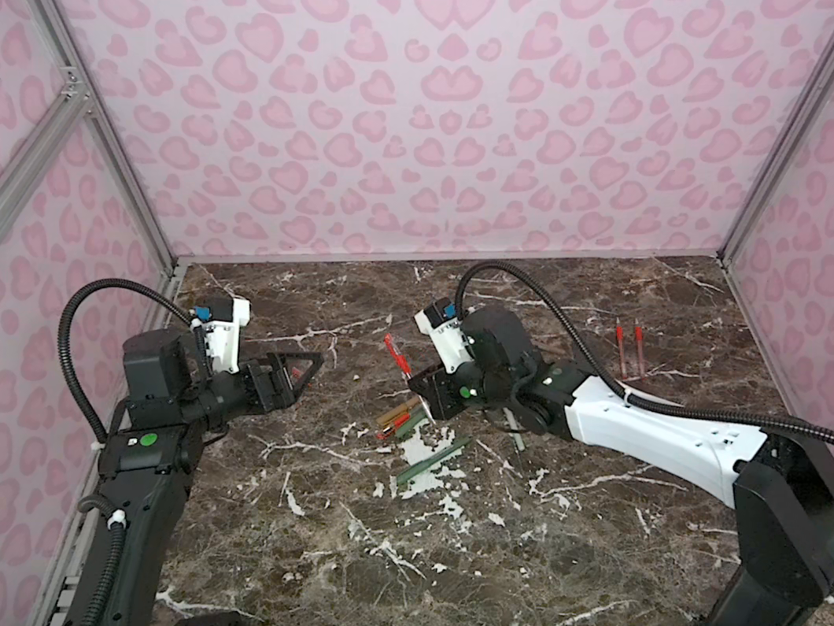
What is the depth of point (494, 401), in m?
0.710
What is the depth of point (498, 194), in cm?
115.4
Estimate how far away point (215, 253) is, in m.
1.270
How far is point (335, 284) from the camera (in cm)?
119.2
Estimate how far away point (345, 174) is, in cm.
111.7
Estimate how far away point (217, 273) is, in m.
1.213
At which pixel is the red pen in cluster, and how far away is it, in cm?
(386, 431), 97.2 cm
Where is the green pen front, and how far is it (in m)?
(463, 442), 0.960 m
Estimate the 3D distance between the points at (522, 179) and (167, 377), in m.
0.767
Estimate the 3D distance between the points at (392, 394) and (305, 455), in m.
0.179
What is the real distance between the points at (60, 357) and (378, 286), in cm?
68.2
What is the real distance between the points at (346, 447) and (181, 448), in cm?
41.5
